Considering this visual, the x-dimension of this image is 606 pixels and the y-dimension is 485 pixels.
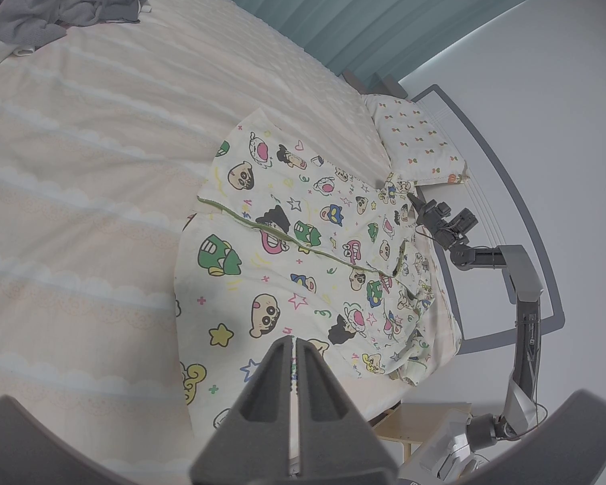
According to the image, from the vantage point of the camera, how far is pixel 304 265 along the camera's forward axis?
0.28 m

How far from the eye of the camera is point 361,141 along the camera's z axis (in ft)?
2.25

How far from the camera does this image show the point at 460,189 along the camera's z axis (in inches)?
33.62

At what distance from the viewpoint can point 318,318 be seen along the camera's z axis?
0.26 m

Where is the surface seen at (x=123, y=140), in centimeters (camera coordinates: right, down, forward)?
(-20.0, -11.3, 16.8)

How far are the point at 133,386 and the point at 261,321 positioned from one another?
0.439ft

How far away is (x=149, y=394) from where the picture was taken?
0.399 ft

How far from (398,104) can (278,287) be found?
4.137ft

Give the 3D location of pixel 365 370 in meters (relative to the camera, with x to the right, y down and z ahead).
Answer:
(0.097, 0.196, 0.285)

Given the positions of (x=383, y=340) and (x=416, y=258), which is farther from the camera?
(x=416, y=258)

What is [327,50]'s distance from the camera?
1068 millimetres

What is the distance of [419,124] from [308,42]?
2.919ft

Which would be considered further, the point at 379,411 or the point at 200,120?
the point at 379,411

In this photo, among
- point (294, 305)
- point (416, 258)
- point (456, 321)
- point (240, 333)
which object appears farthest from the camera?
point (456, 321)

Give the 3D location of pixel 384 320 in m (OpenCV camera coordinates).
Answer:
(0.156, 0.149, 0.371)

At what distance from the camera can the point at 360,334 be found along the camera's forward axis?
0.945ft

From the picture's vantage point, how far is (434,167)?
32.16 inches

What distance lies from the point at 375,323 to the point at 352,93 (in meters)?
1.12

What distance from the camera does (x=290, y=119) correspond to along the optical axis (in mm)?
402

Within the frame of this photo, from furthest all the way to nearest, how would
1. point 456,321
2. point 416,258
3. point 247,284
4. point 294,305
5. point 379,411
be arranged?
1. point 456,321
2. point 416,258
3. point 379,411
4. point 294,305
5. point 247,284

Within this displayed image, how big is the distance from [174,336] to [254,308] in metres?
0.08

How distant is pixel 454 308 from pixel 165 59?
119.3 centimetres

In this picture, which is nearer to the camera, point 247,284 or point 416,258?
point 247,284
